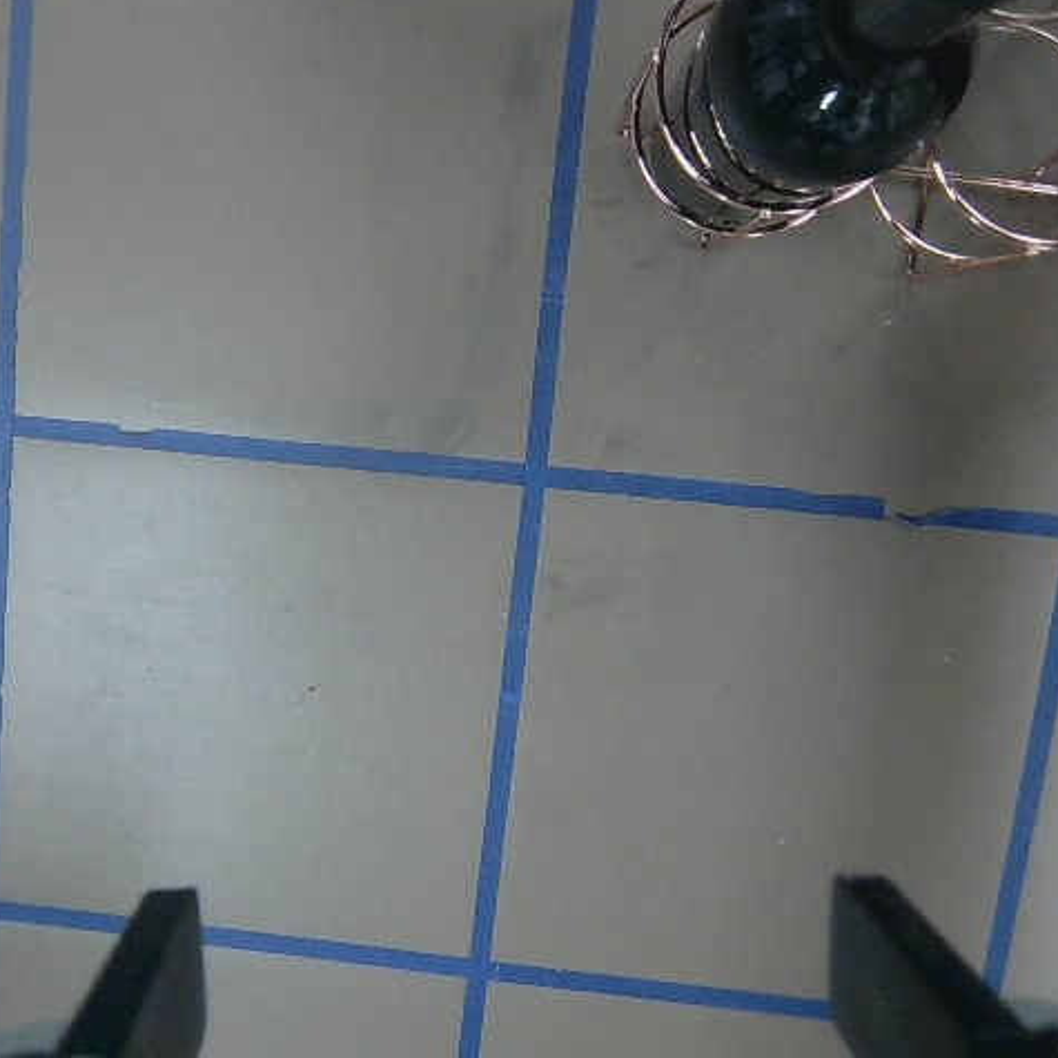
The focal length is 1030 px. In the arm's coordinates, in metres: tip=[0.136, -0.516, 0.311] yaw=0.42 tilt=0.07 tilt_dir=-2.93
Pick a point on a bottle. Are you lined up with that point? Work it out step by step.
Bottle: at (825, 83)
Where the gripper would land: (511, 598)
Gap right in the picture: about 0.084 m
Gap up in the picture: about 0.163 m
Picture right, in the arm's axes = (cos(yaw), sin(yaw)) = (cos(0.42), sin(0.42)) = (0.913, 0.408)
Picture up, in the arm's axes = (-sin(yaw), cos(yaw)) = (-0.408, 0.913)
Move = gap right * picture right + gap up * picture up = 0.084 * (0.913, 0.408) + 0.163 * (-0.408, 0.913) = (0.010, 0.183) m
Goal = tip + move = (0.136, -0.516) + (0.010, 0.183) = (0.146, -0.333) m
Distance to move = sqrt(0.010^2 + 0.183^2) = 0.183 m
Lined up (within 0.02 m)? 0.183 >= 0.02, so no
